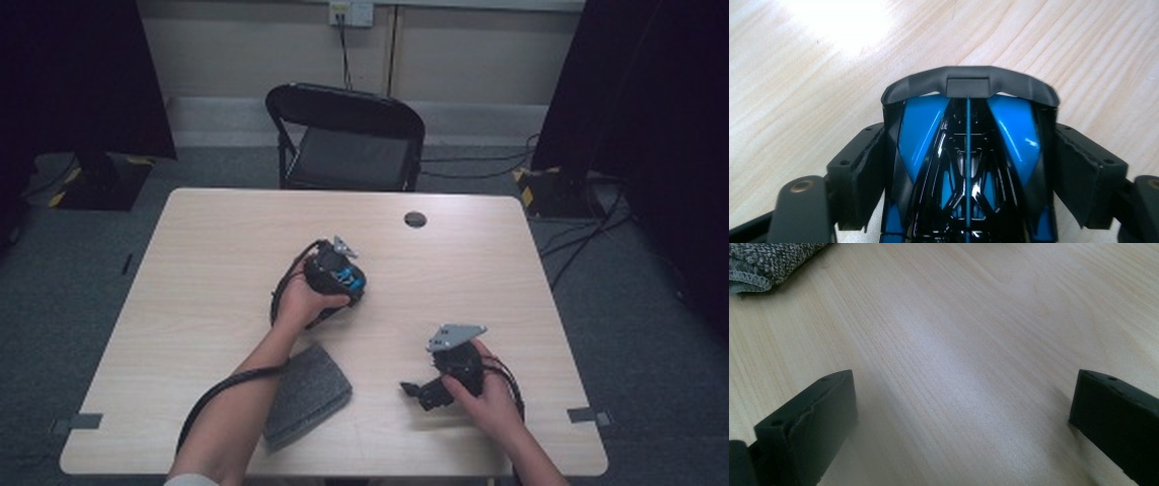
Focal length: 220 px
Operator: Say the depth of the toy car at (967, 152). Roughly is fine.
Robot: The toy car at (967, 152) sits about 7 centimetres away.
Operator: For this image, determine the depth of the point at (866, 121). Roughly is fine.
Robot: Close to 12 centimetres.
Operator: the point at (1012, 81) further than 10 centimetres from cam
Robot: No.
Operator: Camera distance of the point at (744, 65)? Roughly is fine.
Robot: I'd say 14 centimetres.
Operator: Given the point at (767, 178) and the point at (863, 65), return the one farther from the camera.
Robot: the point at (863, 65)
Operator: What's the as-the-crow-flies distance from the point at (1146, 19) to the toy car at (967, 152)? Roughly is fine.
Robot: 15 centimetres or so.
